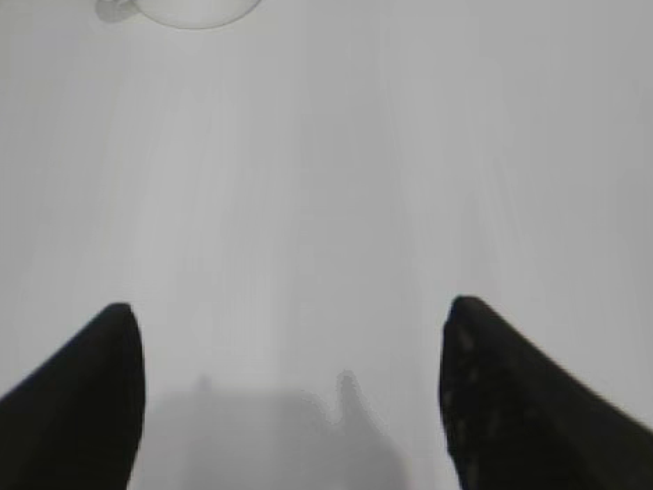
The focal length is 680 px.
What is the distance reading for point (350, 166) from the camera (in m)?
0.349

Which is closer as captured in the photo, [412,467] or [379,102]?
[412,467]

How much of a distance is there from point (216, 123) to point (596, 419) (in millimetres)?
307

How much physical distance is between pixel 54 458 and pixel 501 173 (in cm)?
30.4

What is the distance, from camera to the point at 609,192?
34.8 centimetres

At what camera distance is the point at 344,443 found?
276mm

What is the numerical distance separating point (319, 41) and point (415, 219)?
13.5cm

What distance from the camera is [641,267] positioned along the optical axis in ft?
1.068

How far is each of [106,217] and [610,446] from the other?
0.287m

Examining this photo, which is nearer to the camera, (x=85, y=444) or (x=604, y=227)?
(x=85, y=444)

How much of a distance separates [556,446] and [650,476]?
10 mm

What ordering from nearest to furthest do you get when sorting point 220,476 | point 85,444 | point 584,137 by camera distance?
point 85,444
point 220,476
point 584,137

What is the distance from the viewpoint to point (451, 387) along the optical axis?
0.114m

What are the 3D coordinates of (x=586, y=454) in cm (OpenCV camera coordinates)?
(2.8, 2.2, 7.5)

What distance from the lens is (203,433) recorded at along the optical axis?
27.5 cm

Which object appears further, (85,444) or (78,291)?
(78,291)

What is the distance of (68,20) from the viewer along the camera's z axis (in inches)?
15.86

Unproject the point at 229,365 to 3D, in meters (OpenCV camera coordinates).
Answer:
(-0.041, 0.051, 0.290)

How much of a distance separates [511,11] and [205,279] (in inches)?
10.03

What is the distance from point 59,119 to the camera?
1.181 feet

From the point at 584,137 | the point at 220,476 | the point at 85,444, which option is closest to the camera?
the point at 85,444

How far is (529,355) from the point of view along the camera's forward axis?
0.097 meters

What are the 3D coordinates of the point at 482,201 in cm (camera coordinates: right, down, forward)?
(7.7, -2.2, 34.1)
